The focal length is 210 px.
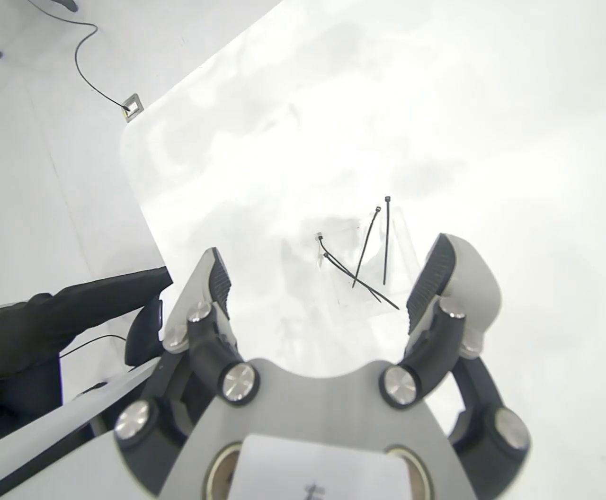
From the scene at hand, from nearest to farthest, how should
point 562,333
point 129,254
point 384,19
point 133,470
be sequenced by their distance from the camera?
point 133,470
point 562,333
point 384,19
point 129,254

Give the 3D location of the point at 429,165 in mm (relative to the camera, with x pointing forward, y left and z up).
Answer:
(227, -117, 74)

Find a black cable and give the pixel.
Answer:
(80, 73)

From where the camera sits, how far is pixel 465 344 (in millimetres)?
73

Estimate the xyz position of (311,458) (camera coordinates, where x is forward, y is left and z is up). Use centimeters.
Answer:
(4.4, 0.2, -4.6)

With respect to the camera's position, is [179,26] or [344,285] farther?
[179,26]

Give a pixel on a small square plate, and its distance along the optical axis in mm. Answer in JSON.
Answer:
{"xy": [133, 106], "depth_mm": 1139}

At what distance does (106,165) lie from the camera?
1.153 meters

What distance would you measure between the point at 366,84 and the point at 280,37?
0.130 m

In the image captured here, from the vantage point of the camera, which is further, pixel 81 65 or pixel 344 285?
pixel 81 65

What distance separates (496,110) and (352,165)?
15.4 cm

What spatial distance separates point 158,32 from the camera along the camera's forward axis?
3.726 ft

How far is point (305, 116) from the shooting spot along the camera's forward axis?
25.5cm

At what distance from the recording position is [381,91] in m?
0.240

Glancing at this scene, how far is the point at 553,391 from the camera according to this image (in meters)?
0.198

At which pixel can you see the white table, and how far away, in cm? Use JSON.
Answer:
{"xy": [426, 93], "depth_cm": 23.0}

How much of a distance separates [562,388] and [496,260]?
13.0 centimetres

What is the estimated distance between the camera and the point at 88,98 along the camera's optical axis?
1201 millimetres

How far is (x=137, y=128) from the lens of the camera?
11.61 inches

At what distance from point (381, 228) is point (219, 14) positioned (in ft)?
4.960
